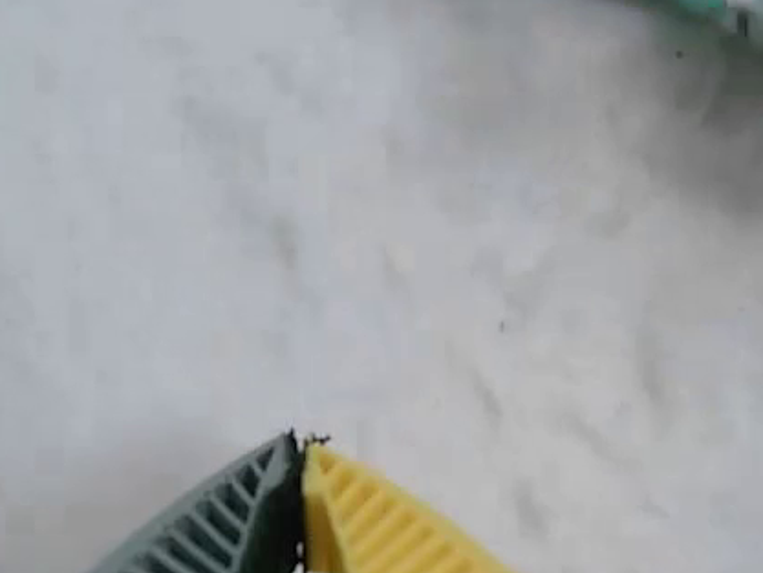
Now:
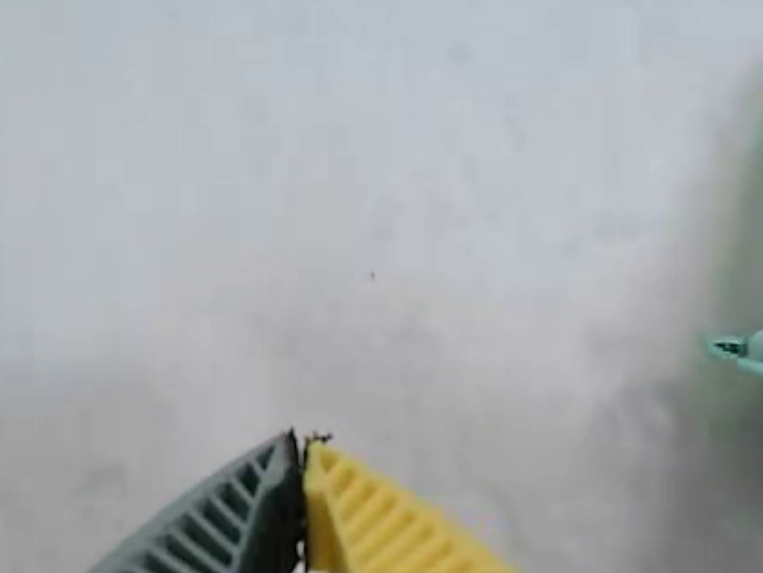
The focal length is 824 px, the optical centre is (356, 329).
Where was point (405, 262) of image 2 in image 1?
out of view
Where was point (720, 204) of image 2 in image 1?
out of view
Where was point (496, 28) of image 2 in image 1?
out of view
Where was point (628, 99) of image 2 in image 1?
out of view
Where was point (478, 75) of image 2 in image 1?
out of view
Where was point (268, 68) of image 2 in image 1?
out of view
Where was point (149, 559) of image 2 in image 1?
on the gripper
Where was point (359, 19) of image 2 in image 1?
out of view
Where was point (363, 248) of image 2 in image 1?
out of view
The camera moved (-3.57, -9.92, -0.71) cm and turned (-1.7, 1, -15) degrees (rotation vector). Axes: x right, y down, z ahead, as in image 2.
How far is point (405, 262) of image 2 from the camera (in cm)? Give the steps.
Same point in image 1: out of view, so can't triangulate
Estimated depth: about 20.8 cm
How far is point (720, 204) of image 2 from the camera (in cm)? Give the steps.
Same point in image 1: out of view, so can't triangulate
Estimated depth: about 20.7 cm
